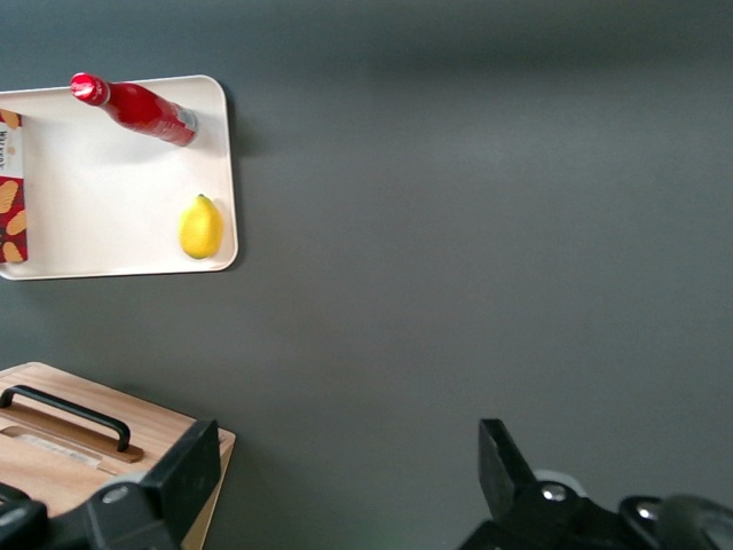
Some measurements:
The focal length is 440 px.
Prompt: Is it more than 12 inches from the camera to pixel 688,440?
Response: yes

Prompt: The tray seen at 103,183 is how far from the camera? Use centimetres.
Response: ~63.0 centimetres

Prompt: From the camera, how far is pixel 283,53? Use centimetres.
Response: ~59.3 centimetres

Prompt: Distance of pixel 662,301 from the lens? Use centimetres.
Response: ~58.6 centimetres

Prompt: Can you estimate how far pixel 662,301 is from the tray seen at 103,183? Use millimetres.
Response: ~794 millimetres

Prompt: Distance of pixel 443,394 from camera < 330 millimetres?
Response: no

